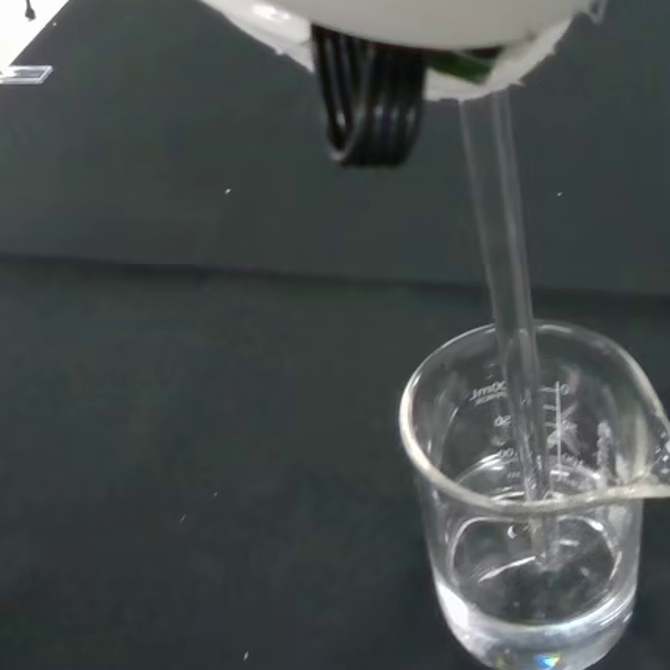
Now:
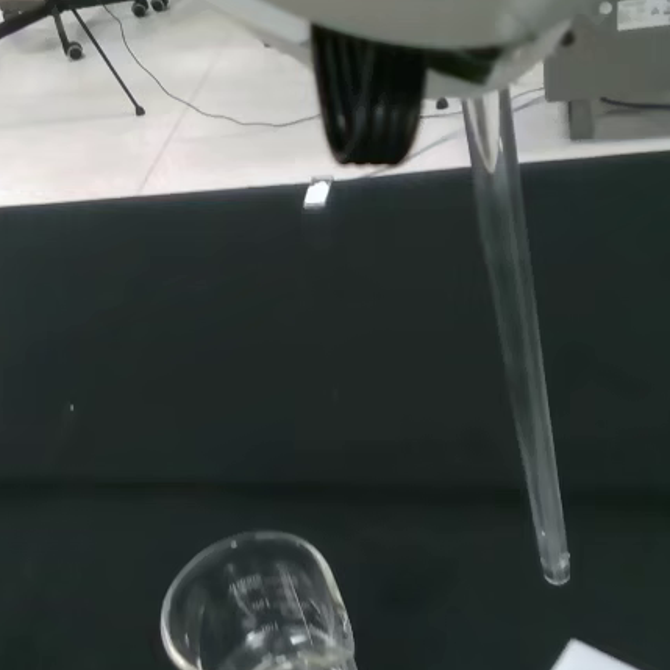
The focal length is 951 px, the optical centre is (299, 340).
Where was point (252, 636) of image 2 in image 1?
[488, 458]
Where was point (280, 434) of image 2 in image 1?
[489, 233]
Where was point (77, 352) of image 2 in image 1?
[232, 129]
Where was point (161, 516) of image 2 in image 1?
[343, 315]
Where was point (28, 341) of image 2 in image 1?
[175, 115]
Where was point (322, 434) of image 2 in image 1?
[545, 235]
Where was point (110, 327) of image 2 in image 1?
[270, 104]
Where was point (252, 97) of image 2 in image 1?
out of view
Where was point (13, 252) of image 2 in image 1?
[153, 20]
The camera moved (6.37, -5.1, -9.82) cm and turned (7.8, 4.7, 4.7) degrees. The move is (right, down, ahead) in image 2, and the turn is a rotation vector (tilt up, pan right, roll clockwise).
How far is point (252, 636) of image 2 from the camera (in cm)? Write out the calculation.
Match in image 1: (488, 458)
Lens distortion: small
With the camera's turn undone = (488, 458) rotated by (-7.8, -4.7, -4.7) degrees = (426, 577)
Shift in x = 426 - 252 = 174 px
Pixels from centre = 426 - 299 = 127 px
Depth = (focal length × move right - pixels from centre × move ahead) / shift = (951 × 6.37 - 127 × (-9.82)) / 174 = (6057.87 - (-1247.14)) / 174 = 7305.01 / 174 = 42.0 cm
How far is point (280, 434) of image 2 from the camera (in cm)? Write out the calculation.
Match in image 1: (489, 233)
Lens distortion: small
With the camera's turn undone = (489, 233) rotated by (-7.8, -4.7, -4.7) degrees = (404, 352)
Shift in x = 404 - 280 = 124 px
Pixels from centre = 404 - 299 = 105 px
Depth = (focal length × move right - pixels from centre × move ahead) / shift = (951 × 6.37 - 105 × (-9.82)) / 124 = (6057.87 - (-1031.1)) / 124 = 7088.97 / 124 = 57.2 cm
